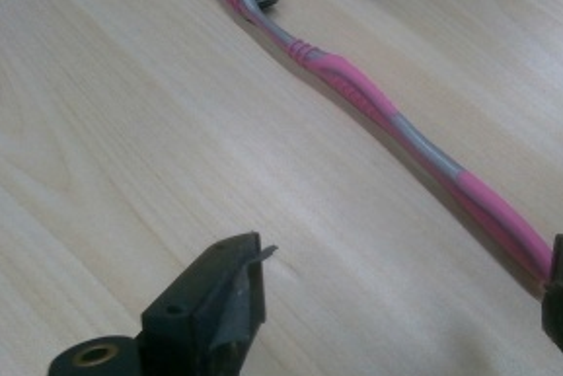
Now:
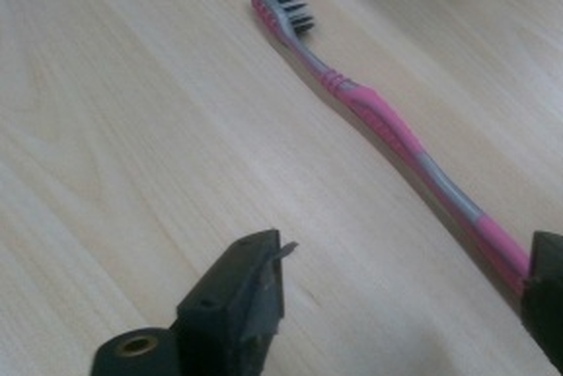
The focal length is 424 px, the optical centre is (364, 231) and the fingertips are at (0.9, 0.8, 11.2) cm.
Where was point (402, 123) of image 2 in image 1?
[374, 86]
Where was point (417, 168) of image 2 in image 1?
[394, 132]
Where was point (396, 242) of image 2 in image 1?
[377, 208]
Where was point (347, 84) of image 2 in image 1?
[315, 53]
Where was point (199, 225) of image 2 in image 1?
[173, 206]
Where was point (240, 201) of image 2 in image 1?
[213, 179]
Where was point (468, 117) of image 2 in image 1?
[444, 78]
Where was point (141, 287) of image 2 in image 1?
[115, 271]
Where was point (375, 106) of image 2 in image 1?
[344, 71]
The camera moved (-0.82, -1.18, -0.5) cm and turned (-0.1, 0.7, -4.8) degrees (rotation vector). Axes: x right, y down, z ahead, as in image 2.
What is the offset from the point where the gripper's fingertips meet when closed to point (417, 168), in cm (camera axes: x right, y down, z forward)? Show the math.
Same point in image 1: (394, 132)
Lens distortion: small
Without the rotation = (394, 132) rotated by (0.1, -0.7, 4.8) degrees = (397, 134)
Shift in y = 134 - 168 = -34 px
Pixels from centre = 134 - 231 = -97 px
Depth = (focal length * move down - pixels from centre * move ahead) / shift = (424 * (-1.18) - (-97) * (-0.5)) / (-34) = (-500.32 - 48.5) / (-34) = -548.82 / (-34) = 16.1 cm
Right of the camera = (x - centre x) * depth / focal length = (417 - 364) * 16.1 / 424 = 2.0 cm
Down from the camera = (y - centre y) * depth / focal length = (168 - 231) * 16.1 / 424 = -2.4 cm
Offset = (right, down, depth) - fingertips = (2.0, -2.4, 16.1) - (0.9, 0.8, 11.2) = (1.1, -3.2, 4.9) cm
Between the fingers? no
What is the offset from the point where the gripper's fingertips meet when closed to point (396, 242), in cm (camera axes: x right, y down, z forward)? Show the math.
Same point in image 1: (377, 208)
Lens distortion: small
Without the rotation = (377, 208) rotated by (0.1, -0.7, 4.8) degrees = (374, 208)
Shift in y = 208 - 242 = -34 px
Pixels from centre = 208 - 231 = -23 px
Depth = (focal length * move down - pixels from centre * move ahead) / shift = (424 * (-1.18) - (-23) * (-0.5)) / (-34) = (-500.32 - 11.5) / (-34) = -511.82 / (-34) = 15.1 cm
Right of the camera = (x - centre x) * depth / focal length = (396 - 364) * 15.1 / 424 = 1.1 cm
Down from the camera = (y - centre y) * depth / focal length = (242 - 231) * 15.1 / 424 = 0.4 cm
Offset = (right, down, depth) - fingertips = (1.1, 0.4, 15.1) - (0.9, 0.8, 11.2) = (0.2, -0.4, 3.9) cm
Between the fingers? no
